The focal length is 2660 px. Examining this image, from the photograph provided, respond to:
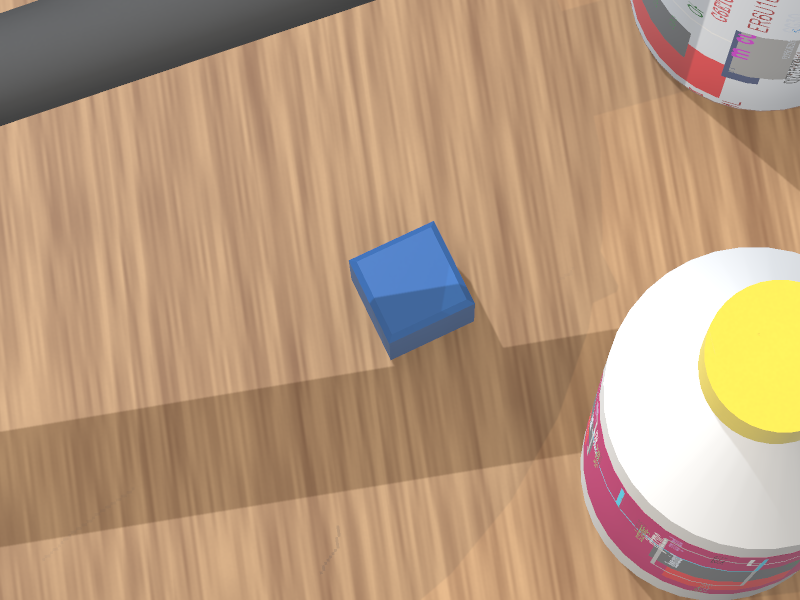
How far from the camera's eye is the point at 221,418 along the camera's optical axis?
2.133ft

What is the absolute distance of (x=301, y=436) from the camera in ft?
2.129

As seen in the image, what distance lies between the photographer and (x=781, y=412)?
20.02 inches

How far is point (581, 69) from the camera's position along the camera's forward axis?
2.193 ft

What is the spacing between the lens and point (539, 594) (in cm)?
63.9

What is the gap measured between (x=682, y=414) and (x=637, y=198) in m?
0.137

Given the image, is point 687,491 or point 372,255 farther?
point 372,255

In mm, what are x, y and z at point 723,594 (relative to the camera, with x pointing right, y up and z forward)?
(76, -69, 626)

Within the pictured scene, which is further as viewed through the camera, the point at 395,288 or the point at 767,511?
the point at 395,288

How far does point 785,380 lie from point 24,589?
0.714ft

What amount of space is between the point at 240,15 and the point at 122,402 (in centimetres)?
14.9

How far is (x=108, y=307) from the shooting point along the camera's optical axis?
0.657 m

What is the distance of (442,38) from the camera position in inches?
26.41

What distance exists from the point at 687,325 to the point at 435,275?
109 millimetres

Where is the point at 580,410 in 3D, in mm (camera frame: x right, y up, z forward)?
(44, -27, 649)

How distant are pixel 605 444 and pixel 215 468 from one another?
4.85 inches

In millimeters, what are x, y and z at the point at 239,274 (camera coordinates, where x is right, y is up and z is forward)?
(-40, 6, 658)

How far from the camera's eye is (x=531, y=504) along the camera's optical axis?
0.644 meters

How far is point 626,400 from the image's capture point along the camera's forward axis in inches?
21.50

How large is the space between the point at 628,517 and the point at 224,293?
12.9 centimetres

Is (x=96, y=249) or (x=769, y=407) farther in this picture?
(x=96, y=249)
